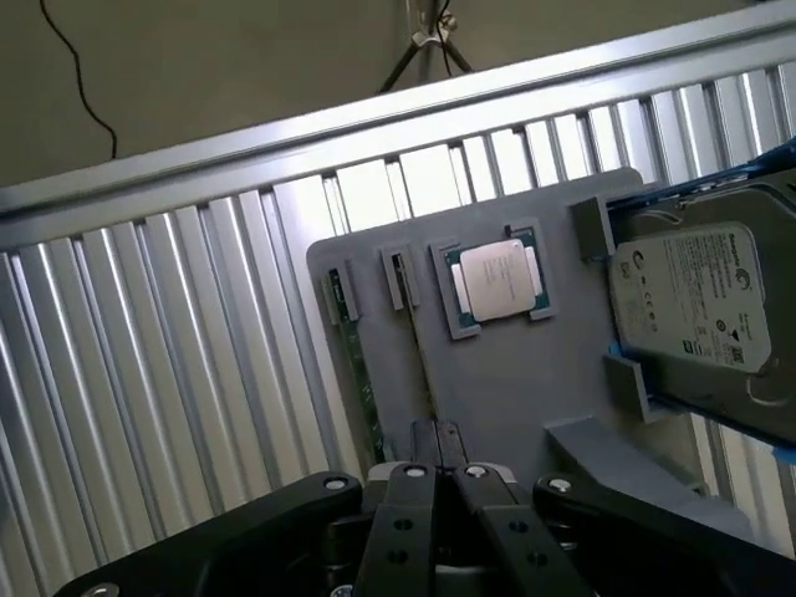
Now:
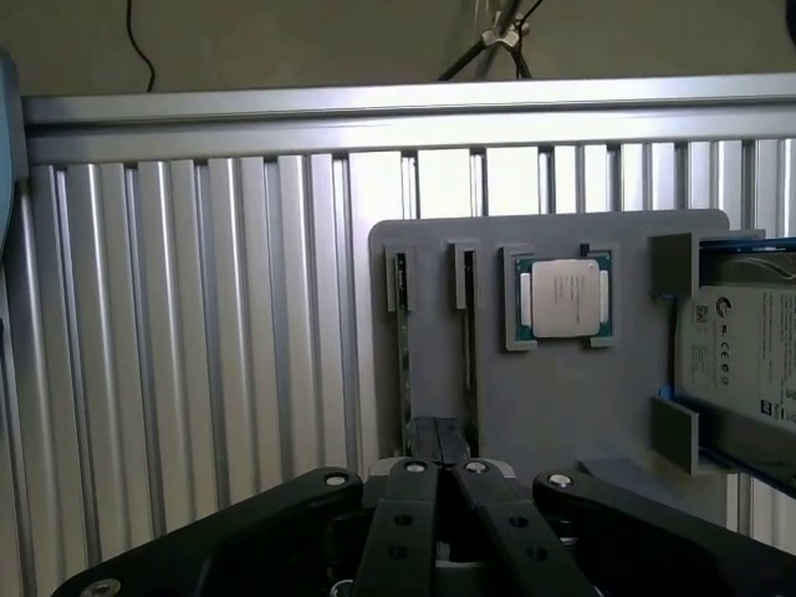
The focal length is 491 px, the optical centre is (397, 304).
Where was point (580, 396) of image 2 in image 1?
[534, 368]
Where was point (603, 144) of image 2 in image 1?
[508, 129]
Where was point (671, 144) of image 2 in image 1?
[571, 116]
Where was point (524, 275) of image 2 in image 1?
[454, 266]
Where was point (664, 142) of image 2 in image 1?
[565, 115]
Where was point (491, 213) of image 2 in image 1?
[416, 214]
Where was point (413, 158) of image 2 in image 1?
[335, 177]
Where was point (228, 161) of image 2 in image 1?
[164, 215]
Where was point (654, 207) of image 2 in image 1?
[569, 176]
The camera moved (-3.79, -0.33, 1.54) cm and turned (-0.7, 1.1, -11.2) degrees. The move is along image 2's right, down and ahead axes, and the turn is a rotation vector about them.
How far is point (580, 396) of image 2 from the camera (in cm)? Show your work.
Same point in image 1: (534, 368)
Lens distortion: small
With the camera's turn undone = (534, 368) rotated by (0.7, -1.1, 11.2) degrees = (509, 386)
Parallax in x = 509 - 580 = -71 px
Pixels from centre = 509 - 397 = 112 px
Depth = (focal length * move right - pixels from centre * move ahead) / parallax = (491 * (-3.79) - 112 * 1.54) / (-71) = (-1860.89 - 172.48) / (-71) = -2033.37 / (-71) = 28.6 cm
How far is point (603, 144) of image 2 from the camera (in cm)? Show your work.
Same point in image 1: (508, 129)
Lens distortion: small
With the camera's turn undone = (508, 129) rotated by (0.7, -1.1, 11.2) degrees = (531, 147)
Parallax in x = 531 - 603 = -72 px
Pixels from centre = 531 - 397 = 134 px
Depth = (focal length * move right - pixels from centre * move ahead) / parallax = (491 * (-3.79) - 134 * 1.54) / (-72) = (-1860.89 - 206.36) / (-72) = -2067.25 / (-72) = 28.7 cm
